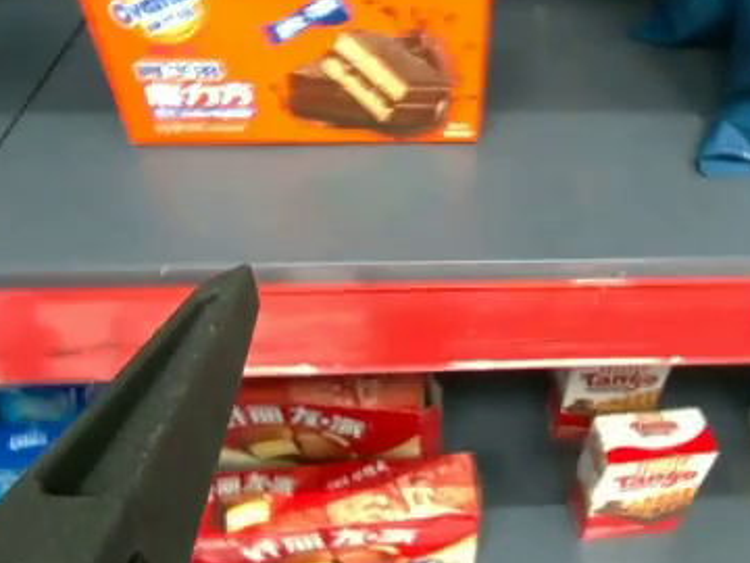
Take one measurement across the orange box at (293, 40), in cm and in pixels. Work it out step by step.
Real size ≈ 18.5 cm
Edges: (94, 40), (488, 40)
Size in pixels = 488 − 94 = 394 px
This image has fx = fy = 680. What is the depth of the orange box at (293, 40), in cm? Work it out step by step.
Depth = focal length × real size / size in pixels = 680 × 18.5 / 394 = 31.9 cm
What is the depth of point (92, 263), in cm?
29.2
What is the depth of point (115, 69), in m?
0.323
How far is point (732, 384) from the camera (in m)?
0.791
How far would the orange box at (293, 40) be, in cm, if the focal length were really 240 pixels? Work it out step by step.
Depth = focal length × real size / size in pixels = 240 × 18.5 / 394 = 11.3 cm
